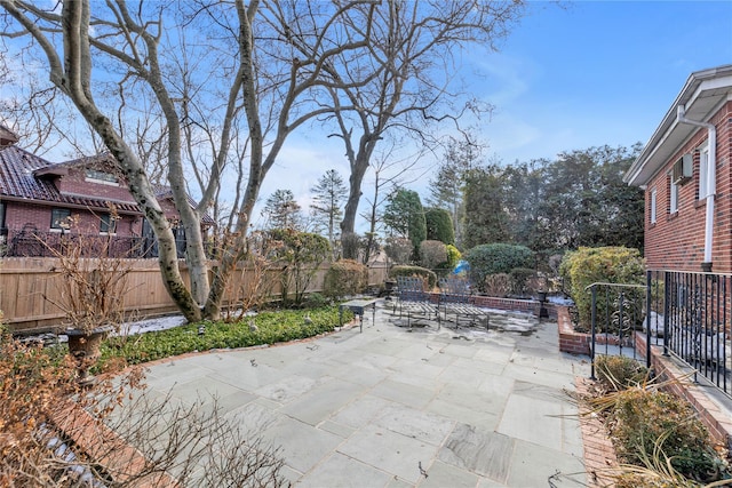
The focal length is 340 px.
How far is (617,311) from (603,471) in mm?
3842

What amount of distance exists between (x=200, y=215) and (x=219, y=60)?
4598mm

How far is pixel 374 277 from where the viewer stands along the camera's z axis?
540 inches

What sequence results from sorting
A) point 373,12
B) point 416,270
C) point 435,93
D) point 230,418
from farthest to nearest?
1. point 416,270
2. point 435,93
3. point 373,12
4. point 230,418

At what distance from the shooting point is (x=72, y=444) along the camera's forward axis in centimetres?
174

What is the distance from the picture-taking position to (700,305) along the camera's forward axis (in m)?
2.94

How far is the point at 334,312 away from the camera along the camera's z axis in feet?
25.6

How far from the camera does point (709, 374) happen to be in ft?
9.91

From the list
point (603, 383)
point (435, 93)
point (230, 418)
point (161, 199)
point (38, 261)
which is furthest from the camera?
point (161, 199)

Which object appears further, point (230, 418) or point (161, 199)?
point (161, 199)

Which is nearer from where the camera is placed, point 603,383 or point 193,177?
point 603,383

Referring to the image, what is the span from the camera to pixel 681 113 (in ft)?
16.5

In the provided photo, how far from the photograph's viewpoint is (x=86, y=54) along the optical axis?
5.41m

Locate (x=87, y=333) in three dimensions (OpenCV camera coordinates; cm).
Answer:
(-316, 101, 382)

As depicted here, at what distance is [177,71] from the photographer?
10.6 meters

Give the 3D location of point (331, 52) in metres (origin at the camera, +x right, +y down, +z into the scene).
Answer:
(-0.77, -4.26, 7.45)

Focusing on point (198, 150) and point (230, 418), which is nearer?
point (230, 418)

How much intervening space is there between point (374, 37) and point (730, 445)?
9.59 meters

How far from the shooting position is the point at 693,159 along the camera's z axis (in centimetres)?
573

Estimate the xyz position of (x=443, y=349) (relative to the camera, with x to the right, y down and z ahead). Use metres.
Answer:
(1.23, 1.68, 5.38)

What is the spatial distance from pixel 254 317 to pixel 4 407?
572cm

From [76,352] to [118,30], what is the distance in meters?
8.36

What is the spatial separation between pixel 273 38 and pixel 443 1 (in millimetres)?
4280
